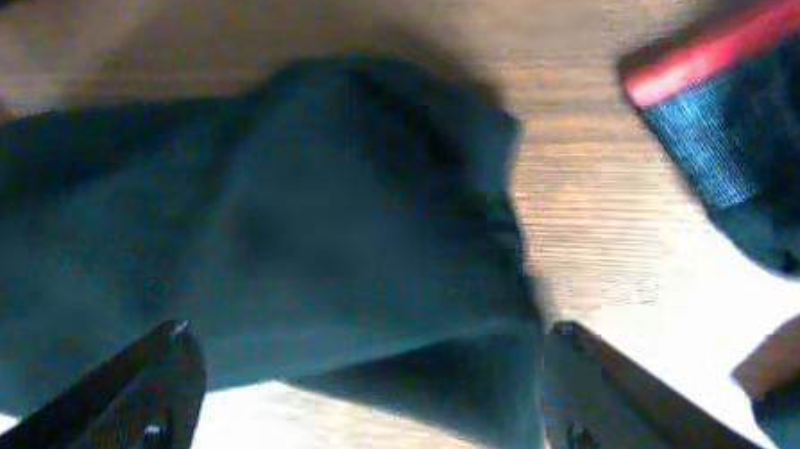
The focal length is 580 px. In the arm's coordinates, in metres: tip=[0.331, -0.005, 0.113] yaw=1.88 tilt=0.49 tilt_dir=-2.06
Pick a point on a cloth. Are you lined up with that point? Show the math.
Cloth: at (791, 111)
Where the gripper would land: (478, 220)
Offset right in the image ≈ 0.089 m
Offset up in the image ≈ 0.038 m
Image right, in the arm's axes = (cos(yaw), sin(yaw)) = (cos(1.88), sin(1.88)) = (-0.304, 0.953)
Image up, in the arm's axes = (-sin(yaw), cos(yaw)) = (-0.953, -0.304)
Move = offset right × image right + offset up × image up = 0.089 × (-0.304, 0.953) + 0.038 × (-0.953, -0.304) = (-0.063, 0.073) m
Target = tip + move = (0.331, -0.005) + (-0.063, 0.073) = (0.268, 0.068) m
Length of the move = √((-0.063)² + 0.073²) = 0.096 m
Lined up (within 0.02 m)? 0.096 ≥ 0.02, so no
